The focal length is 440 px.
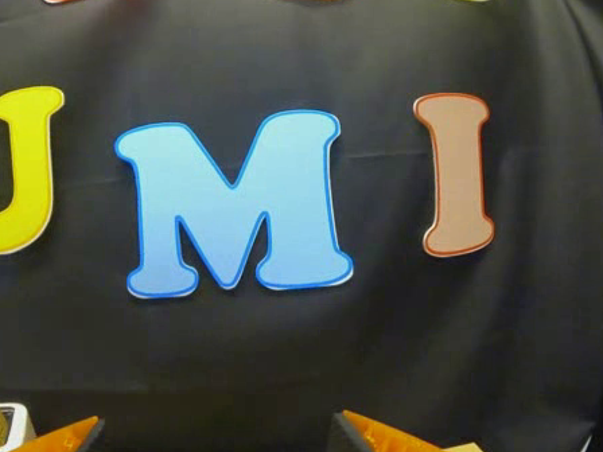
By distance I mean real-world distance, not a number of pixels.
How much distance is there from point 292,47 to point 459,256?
0.48m

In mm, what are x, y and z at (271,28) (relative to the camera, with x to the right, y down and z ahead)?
(-38, -385, 680)

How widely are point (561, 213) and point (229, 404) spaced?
27.47 inches

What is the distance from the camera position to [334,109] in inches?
27.00

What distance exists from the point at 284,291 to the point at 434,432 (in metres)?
0.42

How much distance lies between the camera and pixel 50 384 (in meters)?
0.59

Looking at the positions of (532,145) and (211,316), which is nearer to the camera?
(211,316)

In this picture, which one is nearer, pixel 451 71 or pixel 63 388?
pixel 63 388

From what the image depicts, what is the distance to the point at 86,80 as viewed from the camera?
2.044 feet

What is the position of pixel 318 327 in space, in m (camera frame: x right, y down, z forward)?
(0.030, 0.179, 0.666)

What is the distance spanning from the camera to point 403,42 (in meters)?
0.71

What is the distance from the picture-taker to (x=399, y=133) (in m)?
0.70

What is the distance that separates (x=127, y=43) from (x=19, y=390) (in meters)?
0.71

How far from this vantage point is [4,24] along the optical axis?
23.46 inches

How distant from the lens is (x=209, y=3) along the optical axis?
66.6 cm

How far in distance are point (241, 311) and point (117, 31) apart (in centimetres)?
57.8

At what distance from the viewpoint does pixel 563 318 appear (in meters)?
0.69

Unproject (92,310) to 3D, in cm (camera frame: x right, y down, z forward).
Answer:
(-32.4, 15.1, 61.3)

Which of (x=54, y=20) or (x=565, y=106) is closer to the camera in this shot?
(x=54, y=20)

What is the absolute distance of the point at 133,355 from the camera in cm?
62.1

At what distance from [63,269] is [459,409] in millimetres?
743
